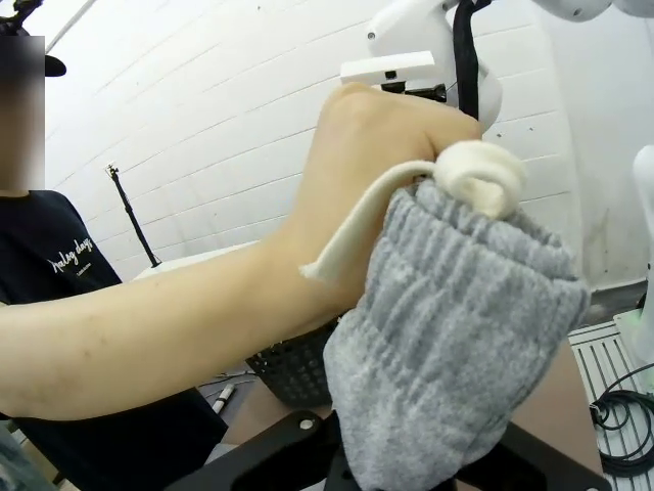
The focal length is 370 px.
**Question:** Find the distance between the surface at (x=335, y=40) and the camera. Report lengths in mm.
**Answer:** Around 1484 mm.

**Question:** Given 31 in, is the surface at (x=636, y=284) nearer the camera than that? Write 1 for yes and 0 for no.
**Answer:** 0

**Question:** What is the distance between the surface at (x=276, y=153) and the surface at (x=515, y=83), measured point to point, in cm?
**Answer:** Around 119.6 cm.

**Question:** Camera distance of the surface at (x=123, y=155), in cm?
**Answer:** Around 209.9 cm.

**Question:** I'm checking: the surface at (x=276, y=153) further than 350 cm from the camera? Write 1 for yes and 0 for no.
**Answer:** 0

